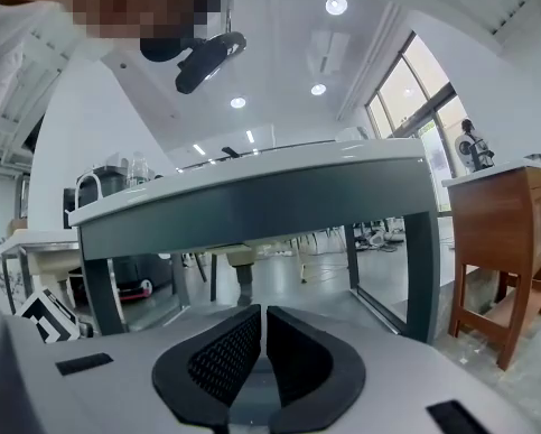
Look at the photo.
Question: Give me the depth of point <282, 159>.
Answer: approx. 20.7 cm

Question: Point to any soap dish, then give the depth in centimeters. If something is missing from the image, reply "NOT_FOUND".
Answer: NOT_FOUND

